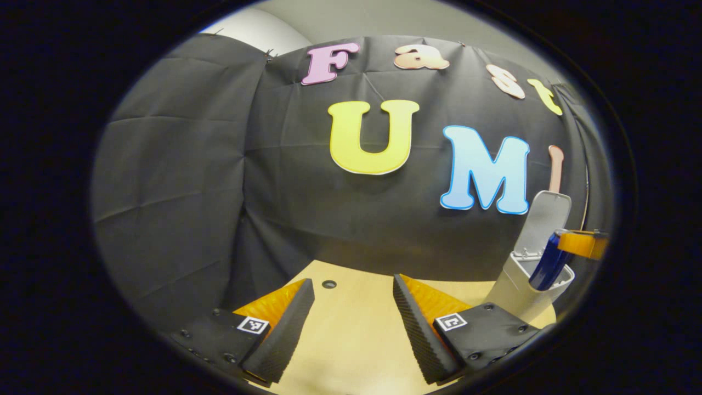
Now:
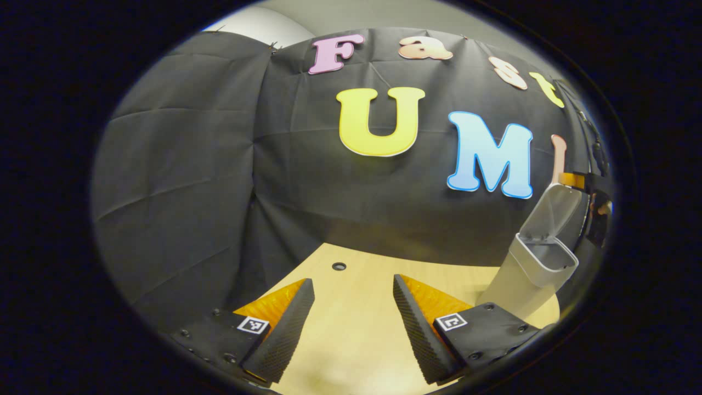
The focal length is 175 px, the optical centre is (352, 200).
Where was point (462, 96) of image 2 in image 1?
[458, 109]
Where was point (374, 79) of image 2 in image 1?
[368, 91]
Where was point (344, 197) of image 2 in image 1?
[335, 215]
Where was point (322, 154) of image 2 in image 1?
[313, 170]
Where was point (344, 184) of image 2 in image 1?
[334, 202]
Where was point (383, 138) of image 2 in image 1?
[374, 155]
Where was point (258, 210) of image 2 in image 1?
[248, 225]
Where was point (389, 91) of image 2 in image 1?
[382, 104]
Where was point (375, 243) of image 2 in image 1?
[366, 262]
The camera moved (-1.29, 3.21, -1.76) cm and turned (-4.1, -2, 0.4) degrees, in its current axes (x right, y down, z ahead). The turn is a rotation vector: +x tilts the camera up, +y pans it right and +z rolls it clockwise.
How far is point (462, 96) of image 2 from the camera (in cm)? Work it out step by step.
Same point in image 1: (458, 109)
Lens distortion: too large to triangulate
Depth by eye ≈ 46.6 cm
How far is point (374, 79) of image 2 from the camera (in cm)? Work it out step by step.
Same point in image 1: (368, 91)
Lens distortion: too large to triangulate
Depth by eye ≈ 57.4 cm
